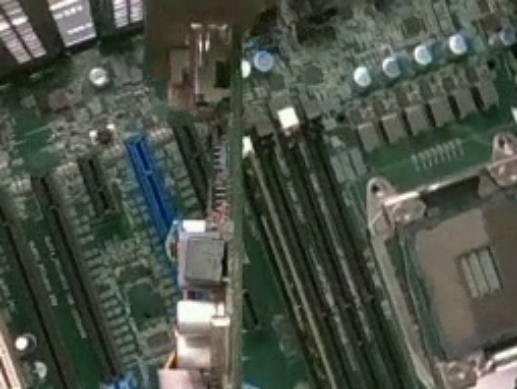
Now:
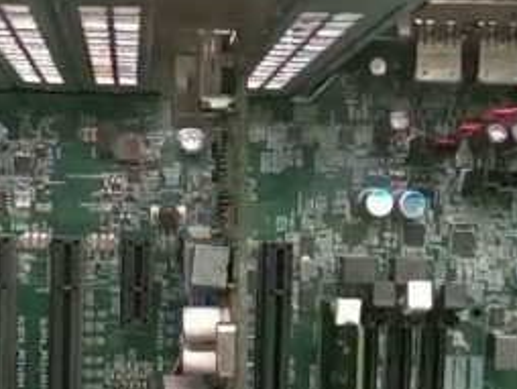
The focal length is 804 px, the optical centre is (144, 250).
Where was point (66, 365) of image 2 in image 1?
[73, 263]
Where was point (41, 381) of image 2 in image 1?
[62, 281]
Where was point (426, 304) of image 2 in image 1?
[294, 121]
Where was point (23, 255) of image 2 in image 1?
[16, 199]
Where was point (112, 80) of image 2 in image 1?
[29, 57]
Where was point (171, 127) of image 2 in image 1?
[82, 74]
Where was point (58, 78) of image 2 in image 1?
out of view
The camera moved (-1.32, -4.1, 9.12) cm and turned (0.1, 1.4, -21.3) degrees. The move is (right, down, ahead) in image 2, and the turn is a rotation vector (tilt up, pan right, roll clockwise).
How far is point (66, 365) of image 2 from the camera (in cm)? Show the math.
Match in image 1: (73, 263)
Lens distortion: small
Corrected for the turn = (73, 263) rotated by (-0.1, -1.4, 21.3) degrees = (53, 234)
Parallax in y = 234 - 365 = -131 px
Pixels from centre = 234 - 250 = -16 px
Depth = (focal length * move down - pixels from centre * move ahead) / parallax = (804 * (-4.1) - (-16) * 9.12) / (-131) = (-3296.4 - (-145.92)) / (-131) = -3150.48 / (-131) = 24.0 cm
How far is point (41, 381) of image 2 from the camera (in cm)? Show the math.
Match in image 1: (62, 281)
Lens distortion: small
Corrected for the turn = (62, 281) rotated by (-0.1, -1.4, 21.3) degrees = (37, 247)
Parallax in y = 247 - 381 = -134 px
Pixels from centre = 247 - 250 = -3 px
Depth = (focal length * move down - pixels from centre * move ahead) / parallax = (804 * (-4.1) - (-3) * 9.12) / (-134) = (-3296.4 - (-27.36)) / (-134) = -3269.04 / (-134) = 24.4 cm
